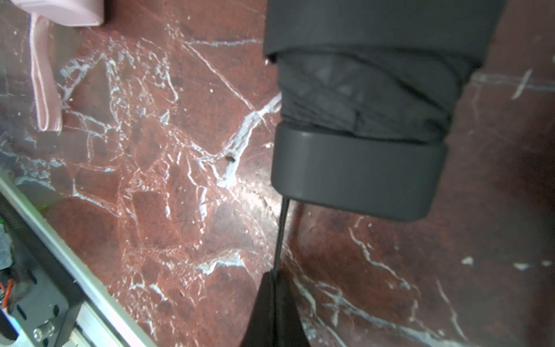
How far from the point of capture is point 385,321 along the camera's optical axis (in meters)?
0.086

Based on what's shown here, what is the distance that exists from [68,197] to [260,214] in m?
0.160

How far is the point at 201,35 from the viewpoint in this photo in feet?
0.333

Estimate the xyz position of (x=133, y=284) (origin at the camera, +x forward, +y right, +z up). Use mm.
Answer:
(136, -97, -74)

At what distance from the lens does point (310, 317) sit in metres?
0.097

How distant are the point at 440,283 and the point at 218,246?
10.4cm

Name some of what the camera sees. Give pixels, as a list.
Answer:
- black folded umbrella (360, 99)

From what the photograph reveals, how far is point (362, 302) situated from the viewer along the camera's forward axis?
0.089m

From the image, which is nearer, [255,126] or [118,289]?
[255,126]

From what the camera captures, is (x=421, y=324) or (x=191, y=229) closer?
(x=421, y=324)

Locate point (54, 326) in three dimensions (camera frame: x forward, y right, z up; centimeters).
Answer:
(15.4, -17.3, -11.5)

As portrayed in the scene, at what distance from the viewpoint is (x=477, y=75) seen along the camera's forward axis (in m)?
0.069

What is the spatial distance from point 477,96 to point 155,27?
6.06 inches

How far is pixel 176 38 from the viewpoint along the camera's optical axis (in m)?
0.106

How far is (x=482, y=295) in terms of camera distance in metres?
0.075

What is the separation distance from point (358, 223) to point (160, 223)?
11.5 cm

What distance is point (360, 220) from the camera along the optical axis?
8.6 centimetres

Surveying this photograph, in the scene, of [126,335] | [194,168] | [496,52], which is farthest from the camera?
[126,335]
